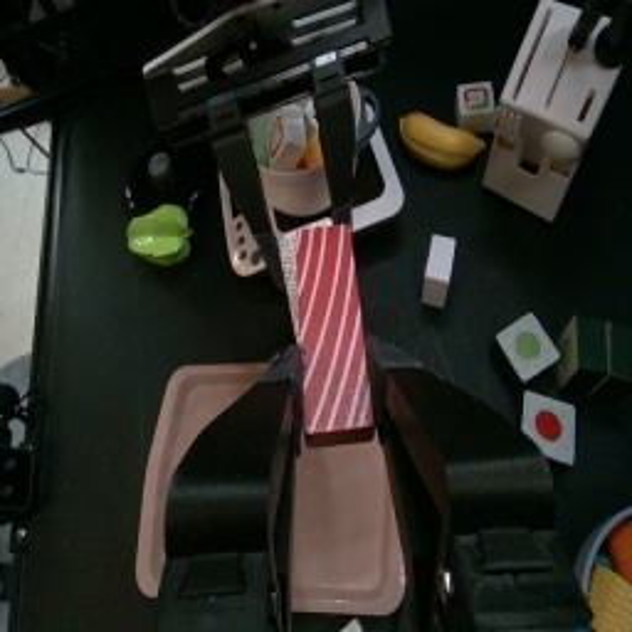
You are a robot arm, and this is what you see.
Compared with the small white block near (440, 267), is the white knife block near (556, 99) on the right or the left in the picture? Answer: right
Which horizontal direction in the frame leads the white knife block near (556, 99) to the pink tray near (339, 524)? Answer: left
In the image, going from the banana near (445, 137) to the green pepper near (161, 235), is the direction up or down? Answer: down
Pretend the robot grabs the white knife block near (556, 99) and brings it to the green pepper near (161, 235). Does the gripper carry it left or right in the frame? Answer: left
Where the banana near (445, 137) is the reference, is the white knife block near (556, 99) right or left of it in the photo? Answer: right
